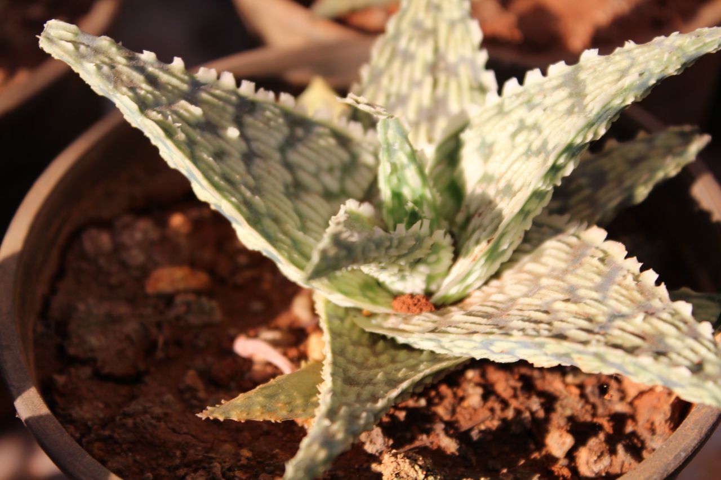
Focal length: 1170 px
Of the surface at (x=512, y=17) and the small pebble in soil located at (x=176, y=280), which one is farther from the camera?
The surface at (x=512, y=17).
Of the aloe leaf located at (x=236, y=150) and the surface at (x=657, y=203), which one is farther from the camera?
The surface at (x=657, y=203).
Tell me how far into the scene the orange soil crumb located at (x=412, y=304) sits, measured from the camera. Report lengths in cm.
~18.6 cm.
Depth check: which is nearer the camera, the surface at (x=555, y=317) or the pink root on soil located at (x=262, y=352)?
The surface at (x=555, y=317).
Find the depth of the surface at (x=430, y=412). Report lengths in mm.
~192 mm.
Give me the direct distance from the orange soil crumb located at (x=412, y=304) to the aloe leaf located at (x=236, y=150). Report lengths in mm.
~37 mm.
